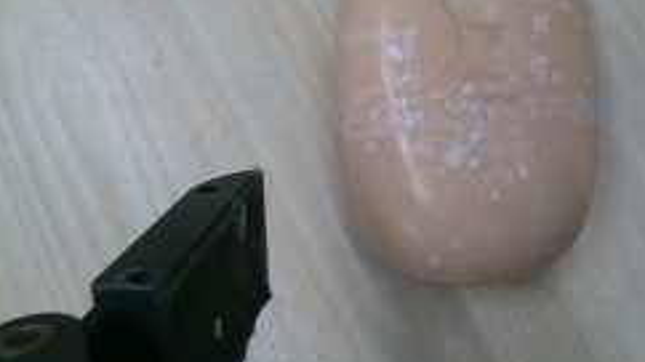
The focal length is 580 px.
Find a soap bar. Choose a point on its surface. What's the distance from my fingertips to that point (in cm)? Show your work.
Where the fingertips would meet: at (458, 195), depth ≈ 11.2 cm
Soap bar: at (465, 43), depth ≈ 12.3 cm
Forward = object depth - fingertip depth = 12.3 - 11.2 = 1.1 cm
Right of the fingertips ≈ 0.2 cm
Down from the fingertips ≈ -3.2 cm
Distance = √(forward² + right² + down²) = √(1.1² + 0.2² + (-3.2)²) = 3.4 cm
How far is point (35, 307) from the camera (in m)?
0.142
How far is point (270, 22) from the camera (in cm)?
15.2
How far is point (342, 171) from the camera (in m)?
0.147
